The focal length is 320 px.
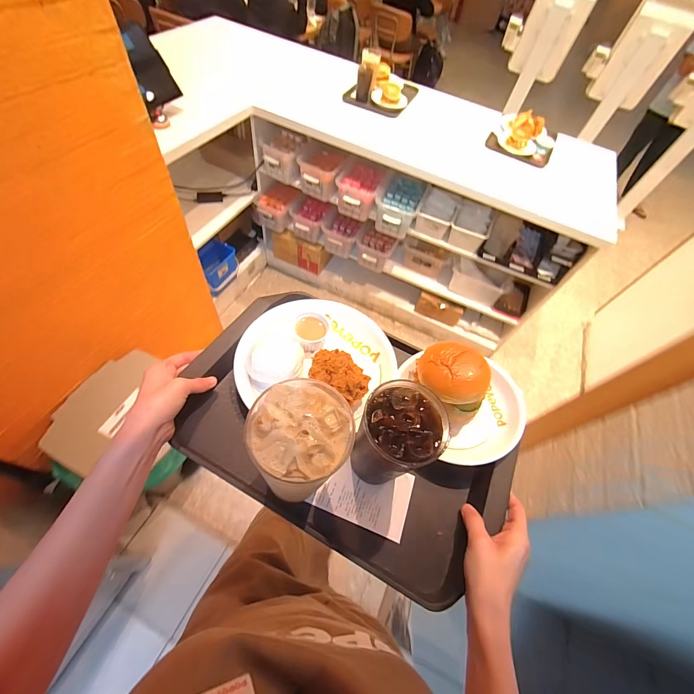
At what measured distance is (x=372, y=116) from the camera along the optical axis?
4.947ft

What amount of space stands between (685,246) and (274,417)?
2.258 m

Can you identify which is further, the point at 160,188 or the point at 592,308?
the point at 592,308

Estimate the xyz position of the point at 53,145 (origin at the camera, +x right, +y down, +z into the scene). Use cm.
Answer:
(-67.4, -46.3, 73.3)

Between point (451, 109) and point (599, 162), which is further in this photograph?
point (451, 109)

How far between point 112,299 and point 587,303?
2.799 metres

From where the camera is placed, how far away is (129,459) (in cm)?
31.6

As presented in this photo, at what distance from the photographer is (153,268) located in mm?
1118

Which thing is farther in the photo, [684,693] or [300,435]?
[684,693]

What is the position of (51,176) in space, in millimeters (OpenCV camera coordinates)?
(-703, -405, 759)

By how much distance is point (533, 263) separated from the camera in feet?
4.681

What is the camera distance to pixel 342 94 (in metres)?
1.494

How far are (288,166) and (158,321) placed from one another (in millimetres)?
950

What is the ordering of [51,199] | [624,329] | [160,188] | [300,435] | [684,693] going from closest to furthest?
[300,435], [51,199], [160,188], [684,693], [624,329]

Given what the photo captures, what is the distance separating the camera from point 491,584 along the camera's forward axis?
0.310m

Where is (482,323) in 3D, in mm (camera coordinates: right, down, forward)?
(805, -140, 1893)

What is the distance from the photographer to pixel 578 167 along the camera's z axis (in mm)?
1340

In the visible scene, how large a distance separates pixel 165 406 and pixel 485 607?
37.5cm

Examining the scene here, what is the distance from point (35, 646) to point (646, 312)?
96.85 inches

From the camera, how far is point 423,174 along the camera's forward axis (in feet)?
4.813

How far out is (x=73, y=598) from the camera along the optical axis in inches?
10.60

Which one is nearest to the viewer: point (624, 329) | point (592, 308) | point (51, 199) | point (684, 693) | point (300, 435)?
point (300, 435)

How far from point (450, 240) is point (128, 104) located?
1252mm
